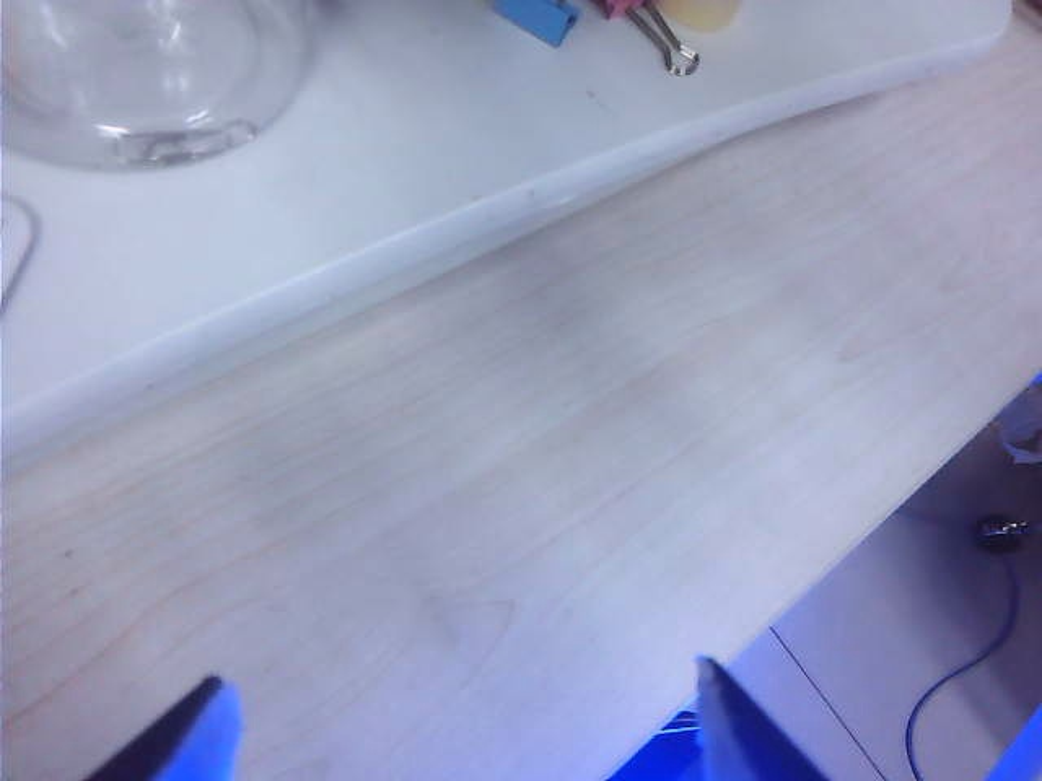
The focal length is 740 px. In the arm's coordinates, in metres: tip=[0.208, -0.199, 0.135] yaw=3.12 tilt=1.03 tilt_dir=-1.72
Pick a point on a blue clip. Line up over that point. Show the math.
Blue clip: pixel (547, 31)
Where the gripper would land: (392, 750)
Offset right in the image ≈ 0.021 m
Offset up in the image ≈ 0.218 m
Image right, in the arm's axes = (cos(yaw), sin(yaw)) = (cos(3.12), sin(3.12)) = (-1.000, 0.022)
Image up, in the arm's axes = (-sin(yaw), cos(yaw)) = (-0.022, -1.000)
Move = offset right × image right + offset up × image up = 0.021 × (-1.000, 0.022) + 0.218 × (-0.022, -1.000) = (-0.026, -0.218) m
Target = tip + move = (0.208, -0.199) + (-0.026, -0.218) = (0.182, -0.417) m
Distance to move = √((-0.026)² + (-0.218)²) = 0.220 m
Lined up to begin with (within 0.02 m)? 0.220 ≥ 0.02, so no
